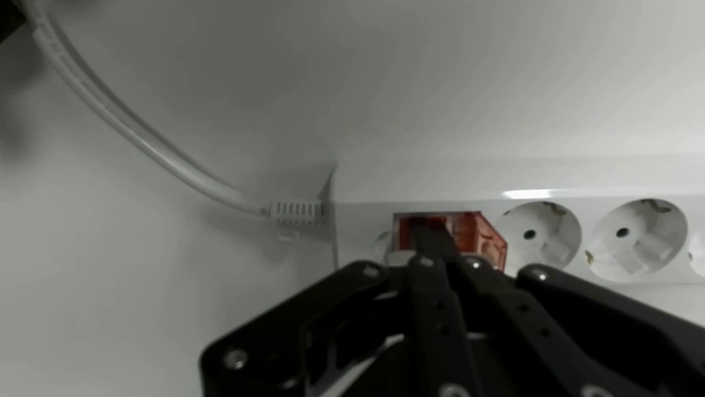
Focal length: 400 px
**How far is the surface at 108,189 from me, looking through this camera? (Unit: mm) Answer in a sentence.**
The distance between the camera and the surface at 108,189 comes out to 216 mm.

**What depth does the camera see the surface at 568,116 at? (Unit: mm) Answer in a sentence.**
The surface at 568,116 is at a depth of 196 mm.

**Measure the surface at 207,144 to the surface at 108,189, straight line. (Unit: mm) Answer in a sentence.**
The distance separating the surface at 207,144 and the surface at 108,189 is roughly 62 mm.

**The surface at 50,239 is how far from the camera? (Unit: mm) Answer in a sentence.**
The camera depth at the surface at 50,239 is 230 mm.

